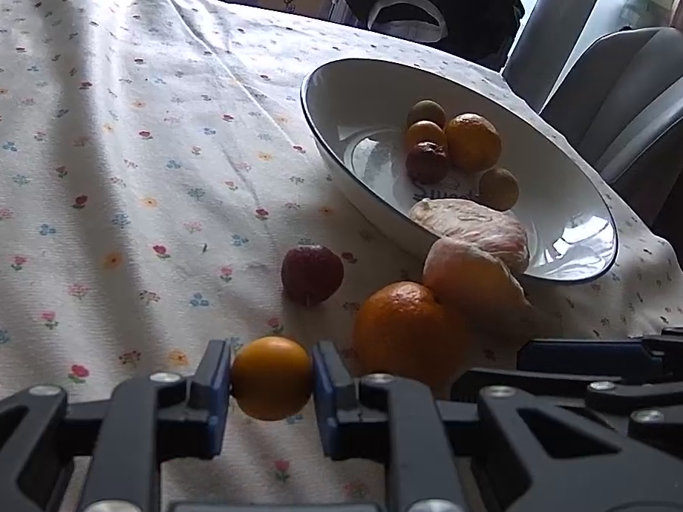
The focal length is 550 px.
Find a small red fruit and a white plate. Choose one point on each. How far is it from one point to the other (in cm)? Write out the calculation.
Small red fruit: pixel (312, 271), depth ≈ 22.4 cm
White plate: pixel (357, 104), depth ≈ 34.7 cm
Gap across the image ≈ 10.4 cm
Depth gap = 34.7 - 22.4 = 12.3 cm
Total distance = √(gap across the image² + depth gap²) = √(10.4² + 12.3²) = 16.1 cm
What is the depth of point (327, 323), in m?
0.227
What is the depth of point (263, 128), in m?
0.333
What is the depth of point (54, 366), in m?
0.173
